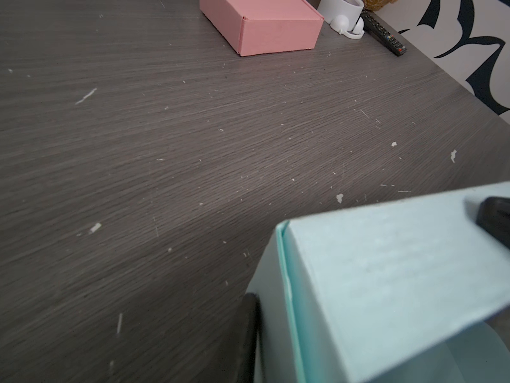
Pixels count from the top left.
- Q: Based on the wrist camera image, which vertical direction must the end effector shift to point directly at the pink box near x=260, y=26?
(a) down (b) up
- (b)
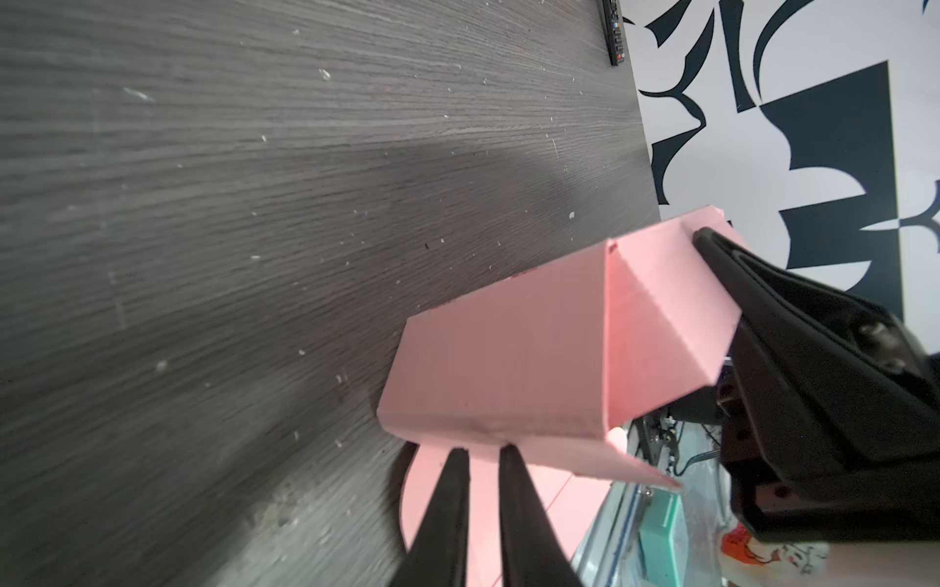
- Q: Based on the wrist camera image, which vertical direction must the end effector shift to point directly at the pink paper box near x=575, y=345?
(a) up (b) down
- (a)
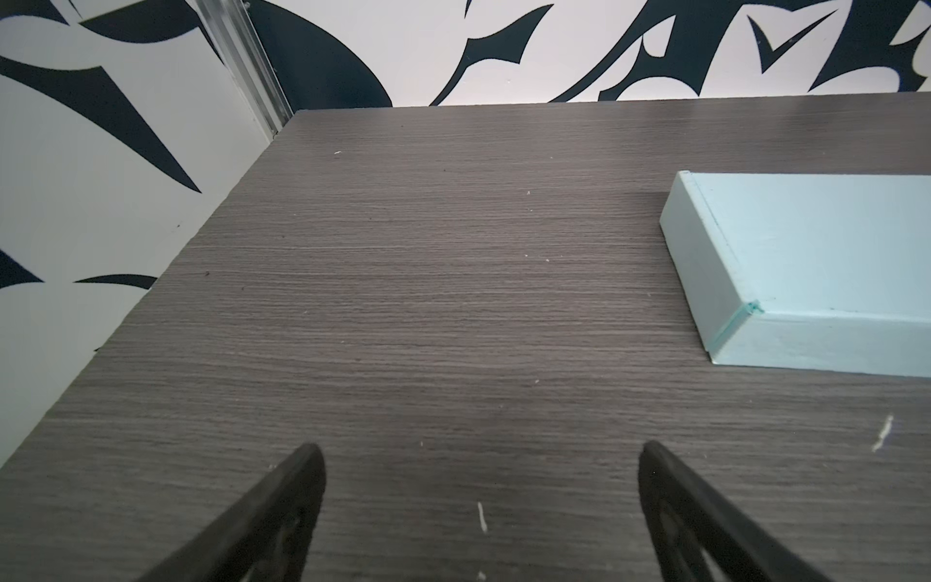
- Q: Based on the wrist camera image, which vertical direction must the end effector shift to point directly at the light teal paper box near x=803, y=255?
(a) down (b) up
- (b)
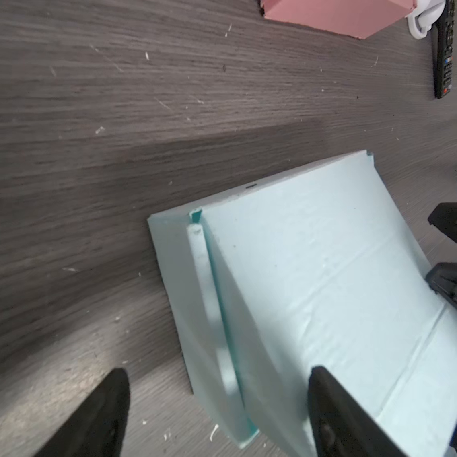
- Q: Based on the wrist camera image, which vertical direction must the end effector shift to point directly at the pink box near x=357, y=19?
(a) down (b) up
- (b)
